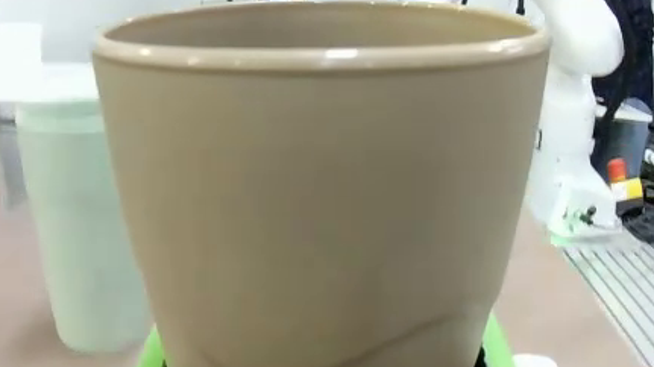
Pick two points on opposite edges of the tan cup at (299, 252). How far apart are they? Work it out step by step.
True size ≈ 5.8 cm
Edge pixels: (137, 258), (510, 246)
Apparent size = √((510 - 137)² + (258 - 246)²) = 373 px
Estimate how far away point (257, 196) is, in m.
0.064
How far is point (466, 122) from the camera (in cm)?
6.1
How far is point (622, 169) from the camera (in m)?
0.966
